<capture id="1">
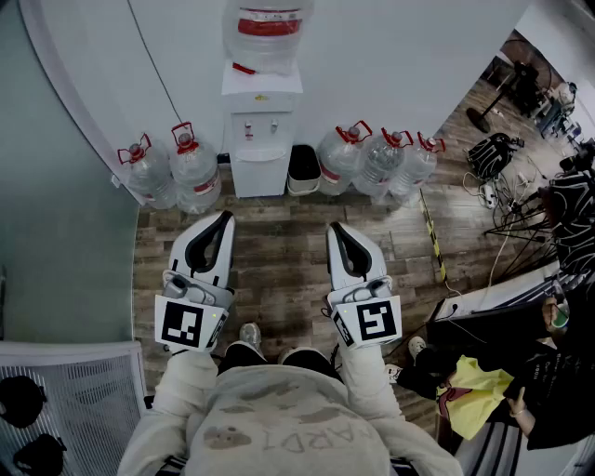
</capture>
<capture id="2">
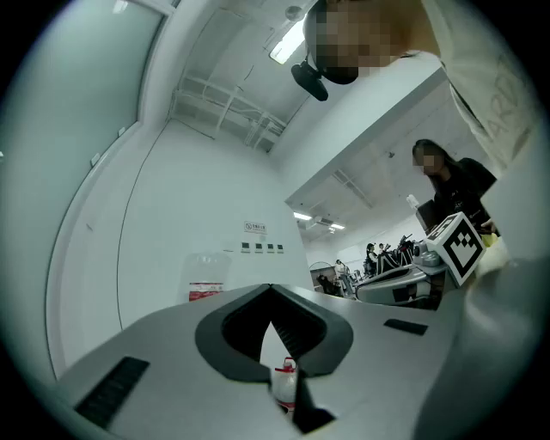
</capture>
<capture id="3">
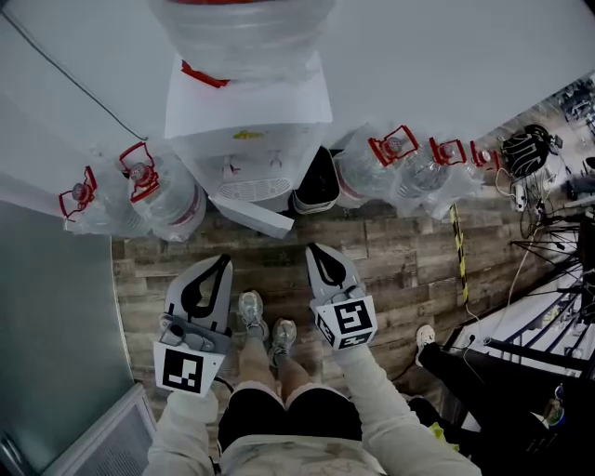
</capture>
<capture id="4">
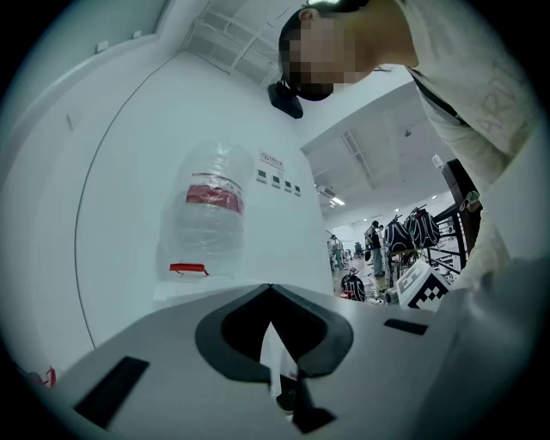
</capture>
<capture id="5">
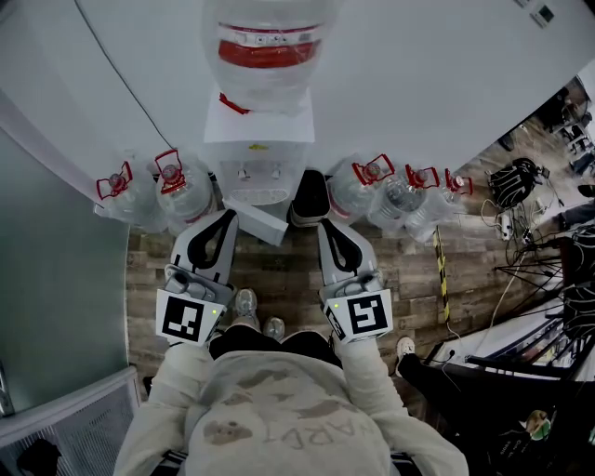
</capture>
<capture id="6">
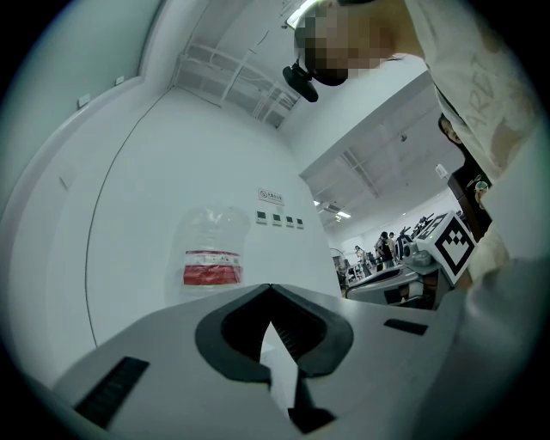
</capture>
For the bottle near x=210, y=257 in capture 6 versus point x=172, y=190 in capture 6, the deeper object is point x=172, y=190 in capture 6.
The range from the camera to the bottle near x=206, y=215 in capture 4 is thirty-three centimetres.
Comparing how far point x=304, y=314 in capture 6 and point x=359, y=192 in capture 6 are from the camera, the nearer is point x=304, y=314 in capture 6.
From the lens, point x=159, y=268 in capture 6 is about forty-two centimetres away.
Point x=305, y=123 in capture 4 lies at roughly one hundred seventy-six centimetres from the camera.
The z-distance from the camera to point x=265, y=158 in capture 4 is one hundred three centimetres.
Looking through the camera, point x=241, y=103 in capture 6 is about one hundred eighty-eight centimetres away.
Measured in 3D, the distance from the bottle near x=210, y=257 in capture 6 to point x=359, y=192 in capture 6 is five hundred seventy centimetres.
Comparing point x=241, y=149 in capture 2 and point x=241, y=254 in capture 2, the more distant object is point x=241, y=149 in capture 2.
